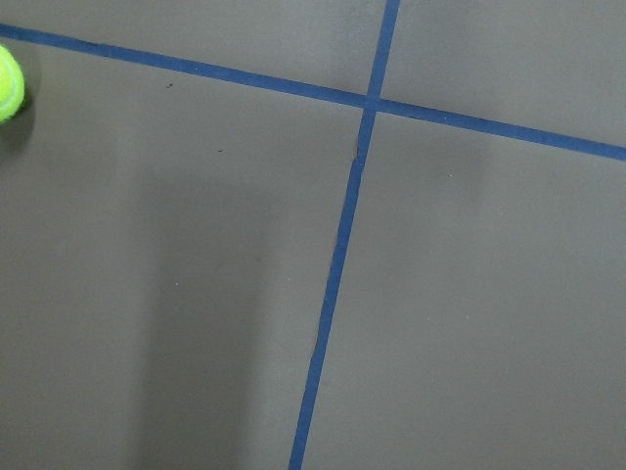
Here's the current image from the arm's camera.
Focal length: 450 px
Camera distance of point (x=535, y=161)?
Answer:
Somewhere near 35.5 centimeters.
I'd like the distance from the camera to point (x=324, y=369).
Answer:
Maybe 36.5 centimeters.
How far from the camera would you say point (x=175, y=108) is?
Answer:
Approximately 36.0 centimeters.
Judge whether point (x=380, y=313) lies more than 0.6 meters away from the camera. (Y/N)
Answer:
N.
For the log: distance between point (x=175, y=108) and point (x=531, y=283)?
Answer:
About 31.5 centimeters, straight-line.
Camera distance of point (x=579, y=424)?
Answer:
Somewhere near 36.1 centimeters.
